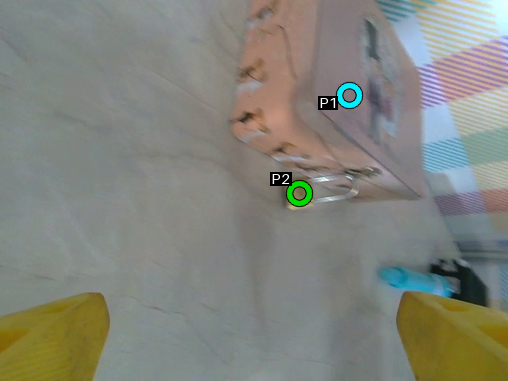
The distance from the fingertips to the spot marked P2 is 21.8 centimetres.
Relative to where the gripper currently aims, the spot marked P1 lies 8.1 centimetres to the right and 3.2 centimetres up.
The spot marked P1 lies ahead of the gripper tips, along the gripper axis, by 19.4 centimetres.
